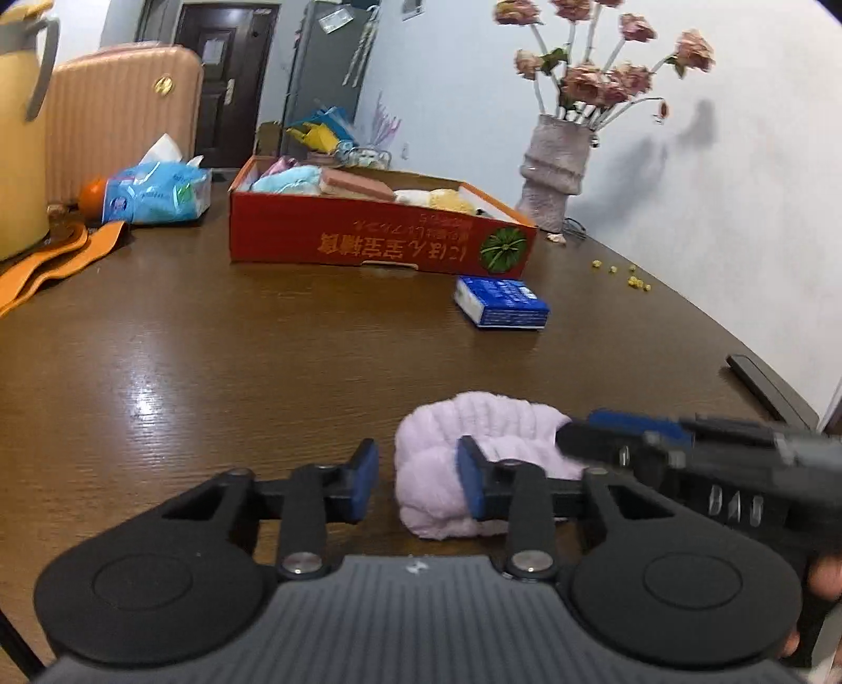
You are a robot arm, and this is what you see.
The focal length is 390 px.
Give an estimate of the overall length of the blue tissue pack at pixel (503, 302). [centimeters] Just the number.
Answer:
8.8
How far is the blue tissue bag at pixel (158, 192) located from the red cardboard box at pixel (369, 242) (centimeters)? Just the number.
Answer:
27.1
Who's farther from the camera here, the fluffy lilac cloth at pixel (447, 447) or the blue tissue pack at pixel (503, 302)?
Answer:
blue tissue pack
